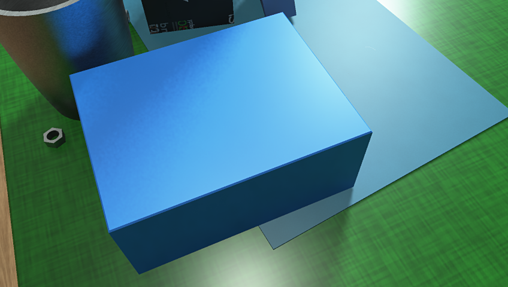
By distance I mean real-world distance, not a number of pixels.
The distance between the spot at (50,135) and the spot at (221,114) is 14.8 cm.
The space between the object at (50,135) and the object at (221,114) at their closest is 2.5 cm.
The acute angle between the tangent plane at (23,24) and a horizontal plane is 89°.
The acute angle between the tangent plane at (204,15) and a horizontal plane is 90°.
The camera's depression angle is 55°.
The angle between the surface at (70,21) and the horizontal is 90°.
